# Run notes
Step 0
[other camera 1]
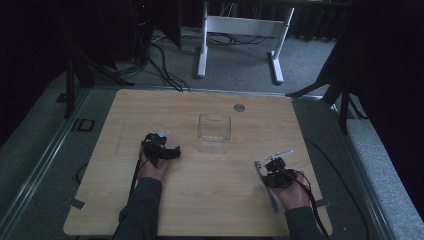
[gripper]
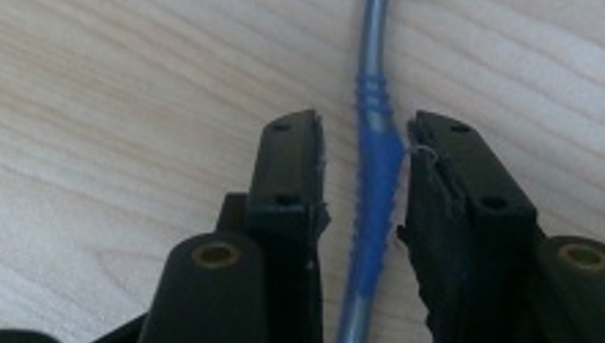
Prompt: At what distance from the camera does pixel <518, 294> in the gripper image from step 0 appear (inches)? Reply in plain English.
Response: It's roughly 3.0 in from the lens.

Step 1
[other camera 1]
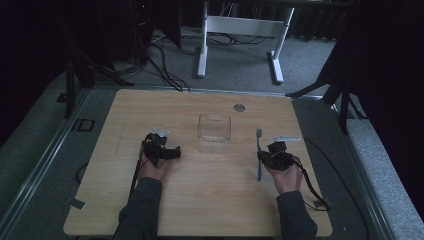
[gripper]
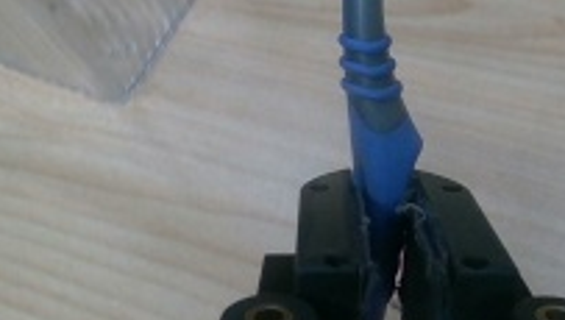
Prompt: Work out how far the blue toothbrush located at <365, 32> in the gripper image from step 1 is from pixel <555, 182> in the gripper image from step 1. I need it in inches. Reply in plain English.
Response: 4.5 in

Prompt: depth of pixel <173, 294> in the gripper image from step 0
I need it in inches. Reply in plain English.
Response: That's 2.6 in.

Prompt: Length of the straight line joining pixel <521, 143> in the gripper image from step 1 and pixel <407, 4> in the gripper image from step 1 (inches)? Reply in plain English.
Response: Straight line: 2.6 in.

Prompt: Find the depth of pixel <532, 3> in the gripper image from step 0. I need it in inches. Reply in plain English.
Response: 5.9 in, roughly.

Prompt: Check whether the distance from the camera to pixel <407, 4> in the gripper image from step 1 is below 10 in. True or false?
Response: true

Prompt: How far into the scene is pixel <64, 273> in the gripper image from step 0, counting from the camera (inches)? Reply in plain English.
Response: Roughly 5.7 in.

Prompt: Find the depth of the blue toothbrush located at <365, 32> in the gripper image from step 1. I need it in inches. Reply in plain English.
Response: Close to 3.5 in.

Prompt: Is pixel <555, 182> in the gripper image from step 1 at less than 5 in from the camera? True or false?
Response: false

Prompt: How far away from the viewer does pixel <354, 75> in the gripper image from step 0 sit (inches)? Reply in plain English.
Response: It's roughly 5.8 in from the lens.

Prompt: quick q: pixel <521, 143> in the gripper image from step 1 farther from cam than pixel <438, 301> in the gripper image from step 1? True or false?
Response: true

